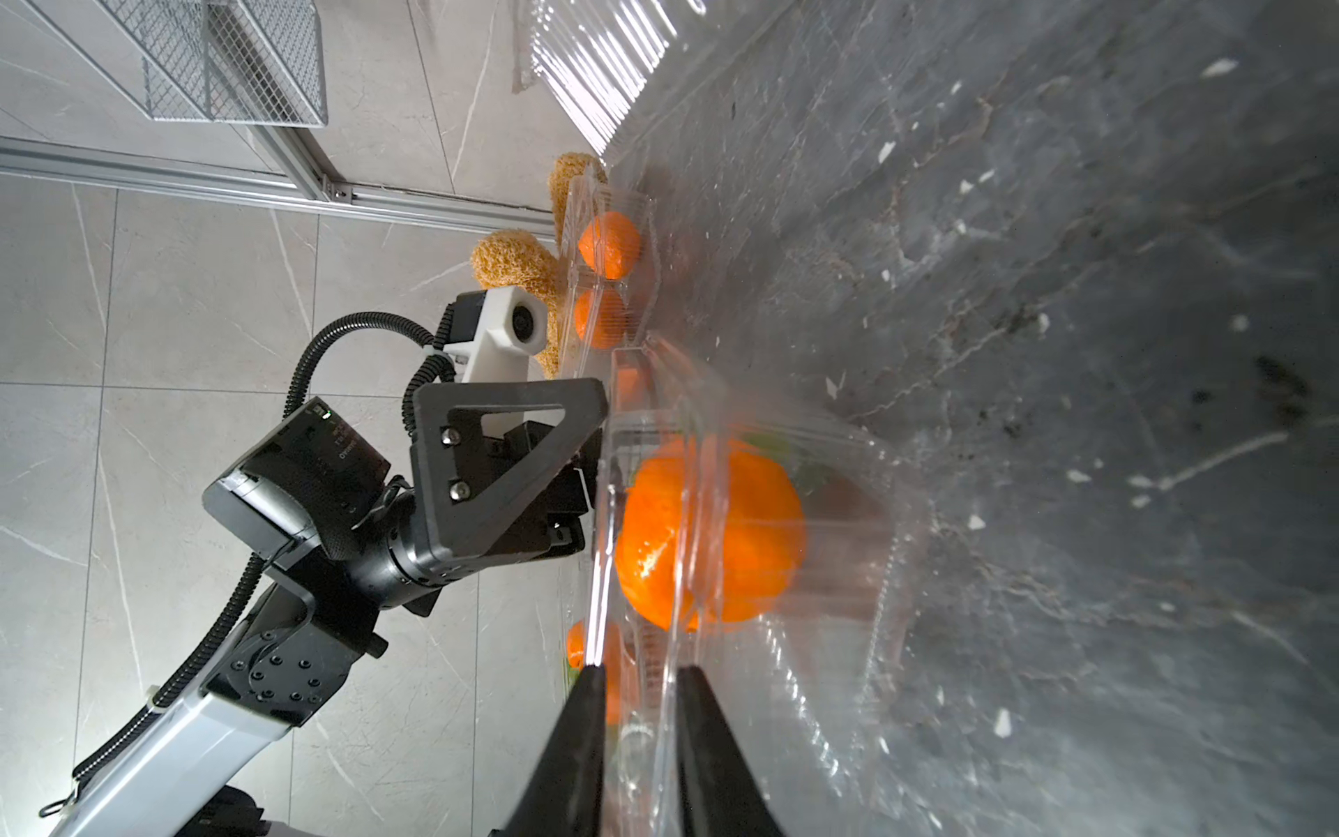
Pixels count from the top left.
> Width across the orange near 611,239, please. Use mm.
about 58 mm
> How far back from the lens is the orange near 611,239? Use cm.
about 42.2 cm
